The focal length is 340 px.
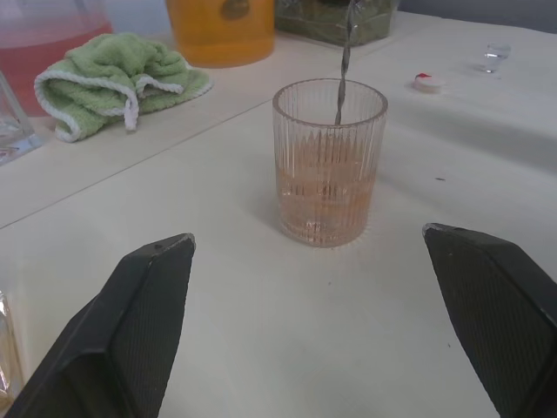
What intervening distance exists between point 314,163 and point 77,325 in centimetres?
16.5

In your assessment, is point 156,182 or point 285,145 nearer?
point 285,145

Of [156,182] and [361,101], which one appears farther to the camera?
[156,182]

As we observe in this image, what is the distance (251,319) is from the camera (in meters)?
0.198

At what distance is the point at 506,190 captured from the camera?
0.901 feet

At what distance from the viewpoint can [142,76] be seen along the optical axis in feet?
1.277

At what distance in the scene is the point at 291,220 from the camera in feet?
0.802

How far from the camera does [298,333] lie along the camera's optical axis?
19.0 centimetres

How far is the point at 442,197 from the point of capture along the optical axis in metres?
0.274

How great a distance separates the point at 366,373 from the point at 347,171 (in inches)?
4.45

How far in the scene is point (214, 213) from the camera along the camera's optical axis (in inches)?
10.68

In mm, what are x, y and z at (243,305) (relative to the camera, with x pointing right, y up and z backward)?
(-22, -59, -206)

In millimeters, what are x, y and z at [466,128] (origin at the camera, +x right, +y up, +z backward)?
(195, 81, -354)

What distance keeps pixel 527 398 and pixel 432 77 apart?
0.454 m

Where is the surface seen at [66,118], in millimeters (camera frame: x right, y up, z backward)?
(-226, 93, -360)

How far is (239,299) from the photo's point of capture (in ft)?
0.687

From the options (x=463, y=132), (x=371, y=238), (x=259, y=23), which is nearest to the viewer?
(x=371, y=238)

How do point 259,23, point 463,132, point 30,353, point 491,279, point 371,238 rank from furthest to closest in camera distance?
1. point 259,23
2. point 463,132
3. point 371,238
4. point 30,353
5. point 491,279

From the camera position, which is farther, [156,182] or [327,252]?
[156,182]

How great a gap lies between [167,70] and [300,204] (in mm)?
292

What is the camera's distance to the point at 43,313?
207 mm

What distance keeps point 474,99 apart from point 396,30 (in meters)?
0.308

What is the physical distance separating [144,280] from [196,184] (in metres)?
0.241
